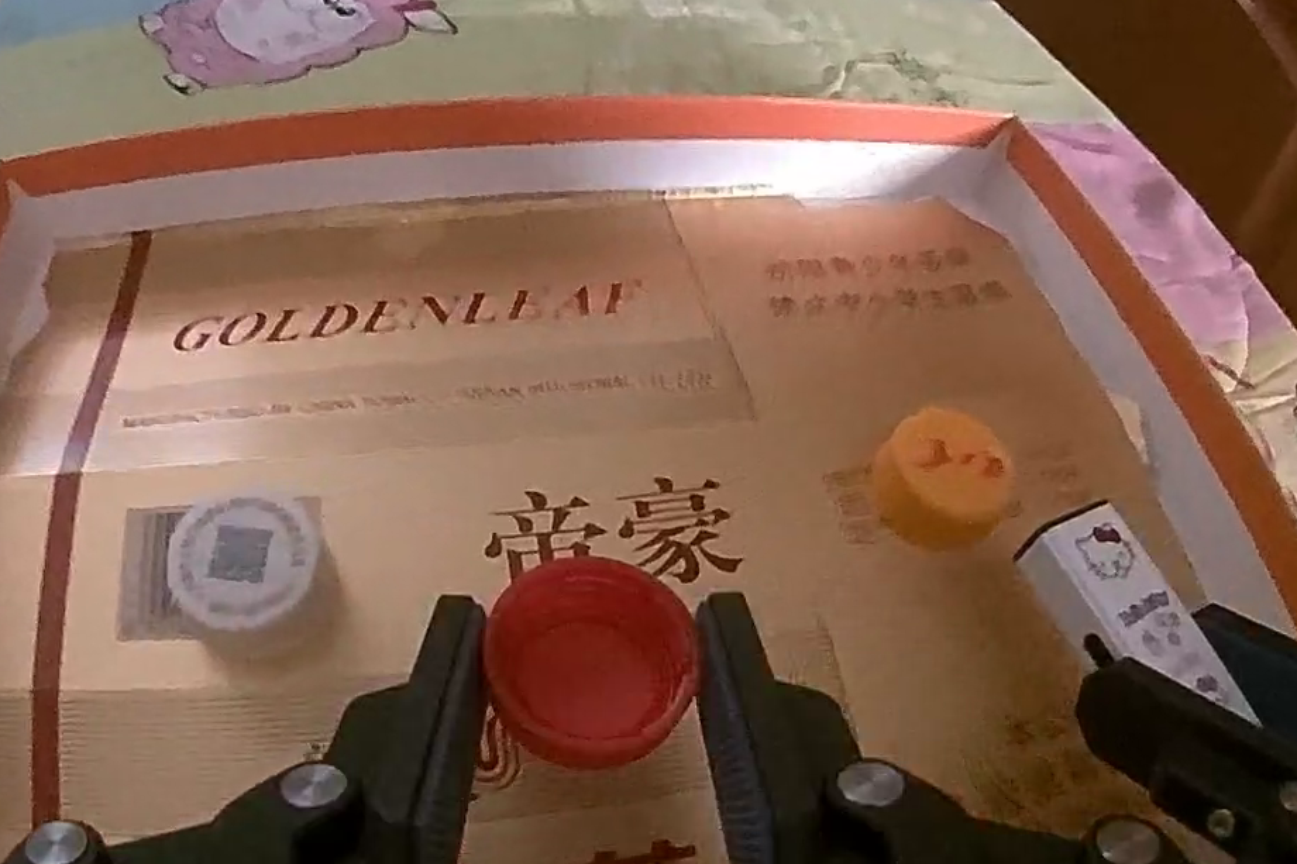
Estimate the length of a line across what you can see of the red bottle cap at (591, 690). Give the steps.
True span ~ 3.0 cm
Opposite edges: (591, 554), (591, 770)
Span in pixels = 770 - 554 = 216 px
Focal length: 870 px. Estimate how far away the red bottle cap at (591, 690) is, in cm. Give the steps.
Distance from the camera = focal length * true span / span in pixels = 870 * 3.0 / 216 = 12.1 cm
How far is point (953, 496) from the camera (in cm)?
16.5
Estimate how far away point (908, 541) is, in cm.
17.1
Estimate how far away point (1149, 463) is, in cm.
18.9
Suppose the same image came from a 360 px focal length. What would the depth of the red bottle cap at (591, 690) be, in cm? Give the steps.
Distance from the camera = focal length * true span / span in pixels = 360 * 3.0 / 216 = 5.0 cm
